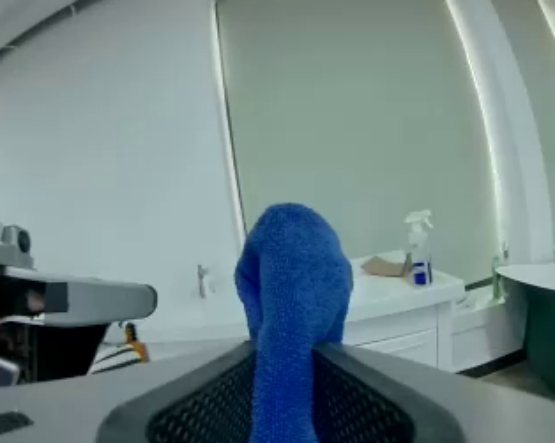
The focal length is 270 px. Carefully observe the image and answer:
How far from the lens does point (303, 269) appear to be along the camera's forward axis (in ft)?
0.342

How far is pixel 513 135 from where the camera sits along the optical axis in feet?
3.854

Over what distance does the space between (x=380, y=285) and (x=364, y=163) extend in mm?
736

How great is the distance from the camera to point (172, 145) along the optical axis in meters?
1.270

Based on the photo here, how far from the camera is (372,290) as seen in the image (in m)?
0.849

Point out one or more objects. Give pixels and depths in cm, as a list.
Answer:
- blue cloth [290, 357]: 9.4 cm

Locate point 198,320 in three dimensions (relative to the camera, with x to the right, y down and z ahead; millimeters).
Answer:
(-248, 313, 804)

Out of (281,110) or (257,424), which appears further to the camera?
(281,110)

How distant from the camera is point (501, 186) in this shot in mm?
1326

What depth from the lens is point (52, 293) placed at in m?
0.120

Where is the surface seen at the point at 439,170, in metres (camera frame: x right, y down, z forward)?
(0.920, -0.288, 1.360)

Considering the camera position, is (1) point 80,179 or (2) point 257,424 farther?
(1) point 80,179

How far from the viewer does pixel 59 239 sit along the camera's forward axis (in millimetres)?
1309

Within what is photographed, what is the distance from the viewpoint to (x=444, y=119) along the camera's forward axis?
4.430 feet

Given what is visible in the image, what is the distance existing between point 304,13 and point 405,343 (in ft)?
5.907

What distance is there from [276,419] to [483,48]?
6.698ft

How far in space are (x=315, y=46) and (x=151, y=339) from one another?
1.648m

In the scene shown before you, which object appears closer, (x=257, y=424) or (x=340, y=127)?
(x=257, y=424)
